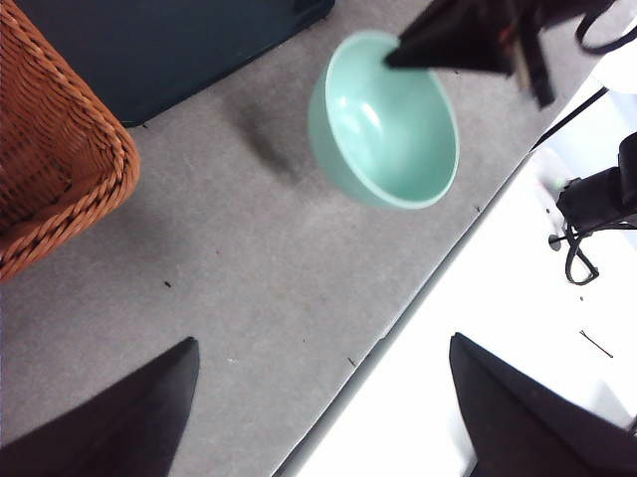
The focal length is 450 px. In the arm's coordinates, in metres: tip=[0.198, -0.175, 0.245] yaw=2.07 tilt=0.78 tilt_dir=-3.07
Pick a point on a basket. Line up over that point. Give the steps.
Basket: pixel (55, 148)
Going straight down, the gripper lands at: (207, 379)
Gap right in the picture ≈ -0.114 m
Gap up in the picture ≈ 0.143 m
Picture right, in the arm's axes = (cos(yaw), sin(yaw)) = (cos(2.07), sin(2.07)) = (-0.479, 0.878)
Picture up, in the arm's axes = (-sin(yaw), cos(yaw)) = (-0.878, -0.479)
Move = gap right * picture right + gap up * picture up = -0.114 * (-0.479, 0.878) + 0.143 * (-0.878, -0.479) = (-0.071, -0.169) m
Goal = tip + move = (0.198, -0.175) + (-0.071, -0.169) = (0.127, -0.344) m
Length of the move = sqrt((-0.071)^2 + (-0.169)^2) = 0.183 m
Lined up before moving (within 0.02 m)? 0.183 >= 0.02, so no
